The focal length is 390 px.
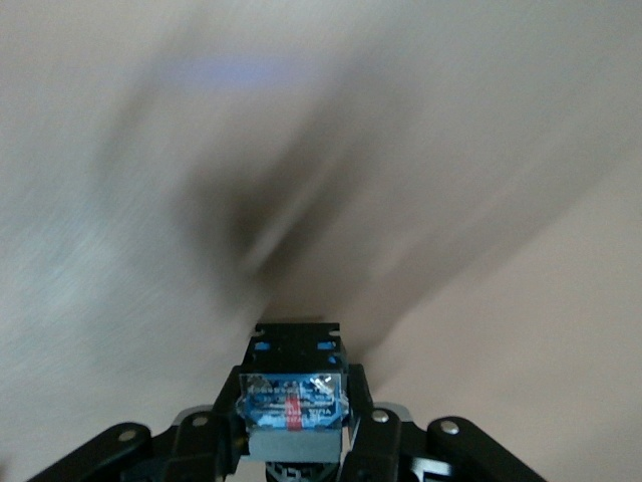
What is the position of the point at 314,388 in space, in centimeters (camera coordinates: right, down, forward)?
(-0.3, 4.6, 12.2)

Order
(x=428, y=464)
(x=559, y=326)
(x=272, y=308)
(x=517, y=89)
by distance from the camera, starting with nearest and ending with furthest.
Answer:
(x=428, y=464) → (x=517, y=89) → (x=272, y=308) → (x=559, y=326)

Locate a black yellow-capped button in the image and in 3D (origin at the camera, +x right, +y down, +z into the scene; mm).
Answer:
(292, 388), at (-10, 45, 121)

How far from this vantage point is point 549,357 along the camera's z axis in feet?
0.61

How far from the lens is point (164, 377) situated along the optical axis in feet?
0.54

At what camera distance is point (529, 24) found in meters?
0.12

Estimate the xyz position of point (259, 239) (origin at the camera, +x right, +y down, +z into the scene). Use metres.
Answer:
(-0.023, -0.001, 0.139)

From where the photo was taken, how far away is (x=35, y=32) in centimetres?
10.3

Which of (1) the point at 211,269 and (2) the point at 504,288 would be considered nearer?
(1) the point at 211,269

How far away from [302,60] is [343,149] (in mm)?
29

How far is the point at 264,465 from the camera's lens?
199 mm

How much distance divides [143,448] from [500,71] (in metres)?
0.15

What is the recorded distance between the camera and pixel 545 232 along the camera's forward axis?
15.2cm

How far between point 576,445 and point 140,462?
23.9cm

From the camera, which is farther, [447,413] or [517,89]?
[447,413]

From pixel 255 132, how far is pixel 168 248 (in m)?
0.05

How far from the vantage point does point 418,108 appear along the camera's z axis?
0.12 m

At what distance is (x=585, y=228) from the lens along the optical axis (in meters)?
0.15
